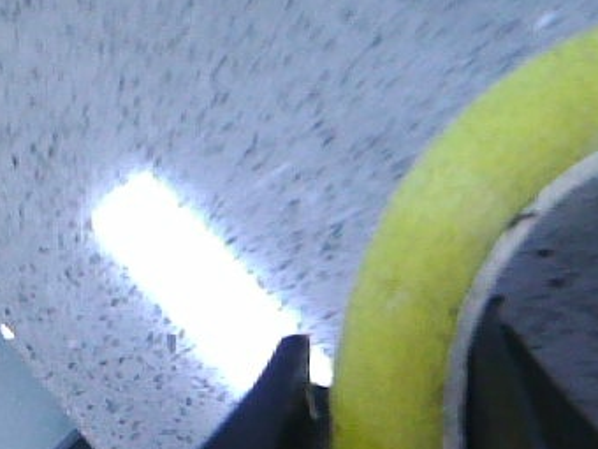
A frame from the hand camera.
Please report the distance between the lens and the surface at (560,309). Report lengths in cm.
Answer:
20.1
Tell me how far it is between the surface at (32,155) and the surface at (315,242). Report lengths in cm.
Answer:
7.9
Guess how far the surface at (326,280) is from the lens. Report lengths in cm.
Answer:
21.8
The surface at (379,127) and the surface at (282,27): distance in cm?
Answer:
3.9
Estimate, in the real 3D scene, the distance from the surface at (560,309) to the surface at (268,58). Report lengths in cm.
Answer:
9.9
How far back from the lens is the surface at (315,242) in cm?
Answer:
22.0
